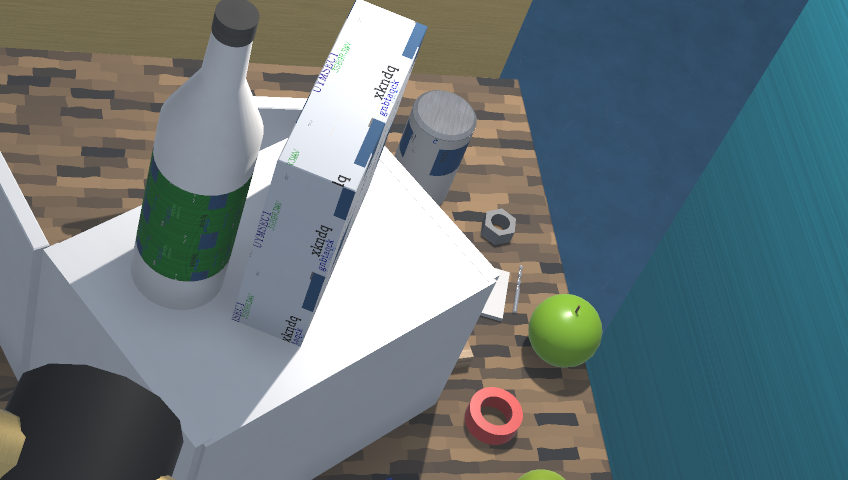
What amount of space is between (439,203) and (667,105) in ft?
4.786

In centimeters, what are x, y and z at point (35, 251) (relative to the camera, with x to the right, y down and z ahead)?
(-31.1, 0.9, 130.2)

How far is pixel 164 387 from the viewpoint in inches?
49.36

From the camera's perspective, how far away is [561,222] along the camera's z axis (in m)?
2.829

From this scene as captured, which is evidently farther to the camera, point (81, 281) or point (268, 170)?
point (268, 170)

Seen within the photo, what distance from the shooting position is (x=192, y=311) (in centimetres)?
130.2

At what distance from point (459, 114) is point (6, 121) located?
454 mm

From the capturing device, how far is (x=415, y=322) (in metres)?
1.351

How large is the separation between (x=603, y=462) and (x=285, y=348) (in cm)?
40.8

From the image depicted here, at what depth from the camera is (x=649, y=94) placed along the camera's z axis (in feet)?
10.092

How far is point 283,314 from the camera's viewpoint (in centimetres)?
128.1

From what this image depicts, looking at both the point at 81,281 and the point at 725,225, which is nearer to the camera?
the point at 81,281

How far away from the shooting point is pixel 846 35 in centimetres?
175.0

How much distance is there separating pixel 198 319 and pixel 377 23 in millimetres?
275

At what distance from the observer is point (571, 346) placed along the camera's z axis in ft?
5.165

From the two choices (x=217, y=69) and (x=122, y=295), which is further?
(x=122, y=295)

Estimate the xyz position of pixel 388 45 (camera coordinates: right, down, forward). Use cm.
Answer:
(-2.7, -14.9, 124.4)

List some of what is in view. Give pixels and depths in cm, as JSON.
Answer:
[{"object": "can", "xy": [436, 140], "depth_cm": 160.5}, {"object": "box", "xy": [326, 171], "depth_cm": 115.4}]
